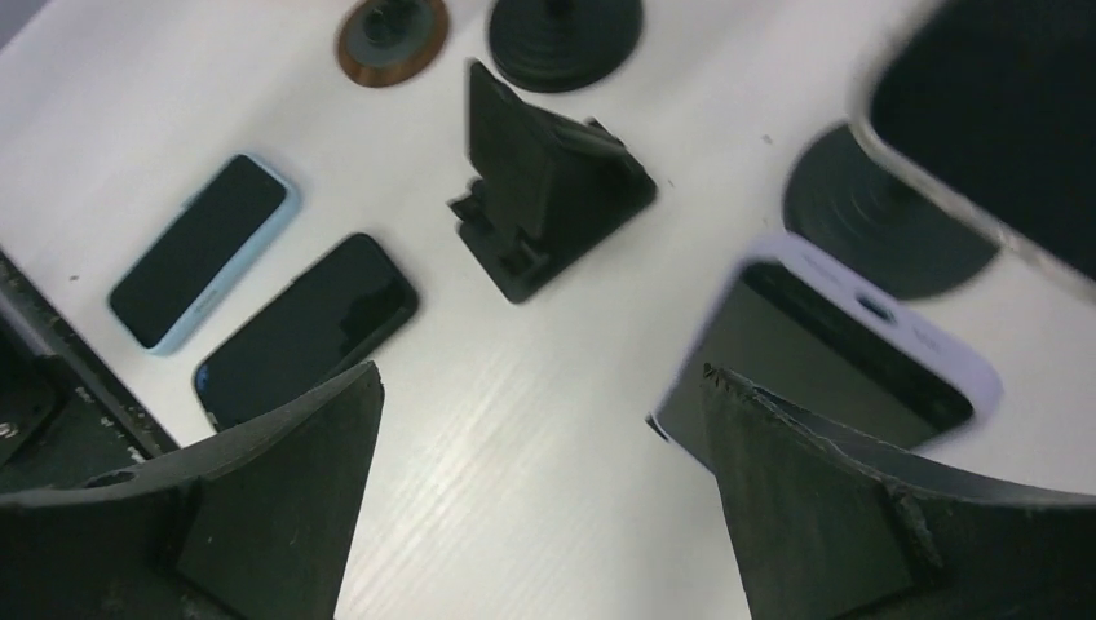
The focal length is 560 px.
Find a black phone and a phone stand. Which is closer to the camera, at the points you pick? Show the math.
Black phone: pixel (238, 213), depth ~ 39.1 cm
Phone stand: pixel (854, 209), depth ~ 29.8 cm
Compare the depths: 29.8 < 39.1
Answer: phone stand
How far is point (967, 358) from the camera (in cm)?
13.5
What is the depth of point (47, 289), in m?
0.425
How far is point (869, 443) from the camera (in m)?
0.091
